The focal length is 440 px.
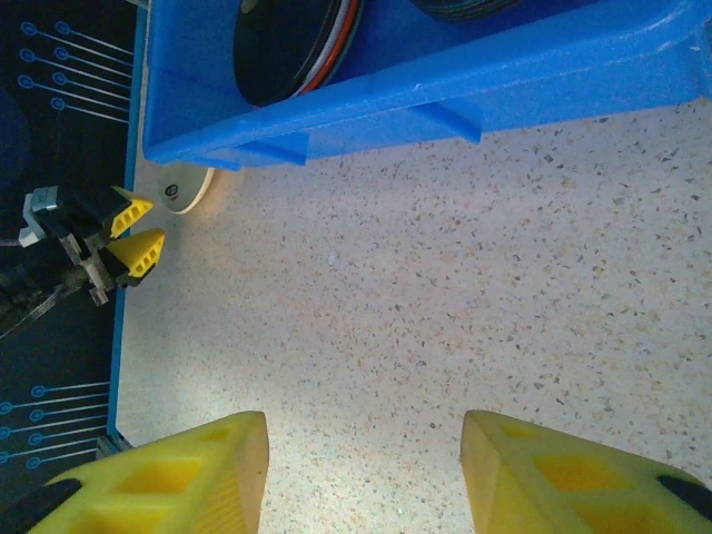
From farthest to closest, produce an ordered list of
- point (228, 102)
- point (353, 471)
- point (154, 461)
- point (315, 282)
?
point (228, 102) > point (315, 282) > point (353, 471) > point (154, 461)

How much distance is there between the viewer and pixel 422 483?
26.0 cm

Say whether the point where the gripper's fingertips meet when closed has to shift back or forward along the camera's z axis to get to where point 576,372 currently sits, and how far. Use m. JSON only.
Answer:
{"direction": "forward", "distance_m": 0.109}

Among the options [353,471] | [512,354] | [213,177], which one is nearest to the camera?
[512,354]

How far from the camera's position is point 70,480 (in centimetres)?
6.4

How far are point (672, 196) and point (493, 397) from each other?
4.96 inches

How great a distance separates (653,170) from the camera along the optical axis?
185 mm

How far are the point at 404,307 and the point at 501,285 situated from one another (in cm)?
6.7

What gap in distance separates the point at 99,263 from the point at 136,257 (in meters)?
0.048

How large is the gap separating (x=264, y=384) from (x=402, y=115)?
268mm

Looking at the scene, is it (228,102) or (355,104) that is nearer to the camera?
(355,104)

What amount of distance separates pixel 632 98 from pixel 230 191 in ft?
1.171

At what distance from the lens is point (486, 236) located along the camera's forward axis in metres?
0.238

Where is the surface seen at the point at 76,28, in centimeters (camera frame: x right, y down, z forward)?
(-42.1, -36.4, 64.5)

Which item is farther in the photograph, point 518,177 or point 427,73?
point 518,177

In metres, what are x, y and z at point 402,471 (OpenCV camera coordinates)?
(0.028, 0.125, 0.272)

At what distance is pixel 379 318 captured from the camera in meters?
0.290

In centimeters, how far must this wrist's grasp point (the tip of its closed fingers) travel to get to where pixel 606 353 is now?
15.0

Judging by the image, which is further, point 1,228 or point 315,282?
point 1,228

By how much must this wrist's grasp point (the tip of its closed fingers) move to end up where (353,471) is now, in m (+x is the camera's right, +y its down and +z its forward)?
(-0.004, 0.104, 0.208)

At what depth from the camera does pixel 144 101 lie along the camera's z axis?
63.7 cm

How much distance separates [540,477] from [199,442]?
0.182 ft

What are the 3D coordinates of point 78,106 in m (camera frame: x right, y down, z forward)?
(-0.425, -0.251, 0.655)

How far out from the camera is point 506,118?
209mm

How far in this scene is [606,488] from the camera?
62mm

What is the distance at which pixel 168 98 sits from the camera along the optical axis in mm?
345

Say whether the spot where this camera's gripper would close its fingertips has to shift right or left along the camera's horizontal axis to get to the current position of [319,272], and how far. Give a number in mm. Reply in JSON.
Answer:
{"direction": "left", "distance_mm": 30}
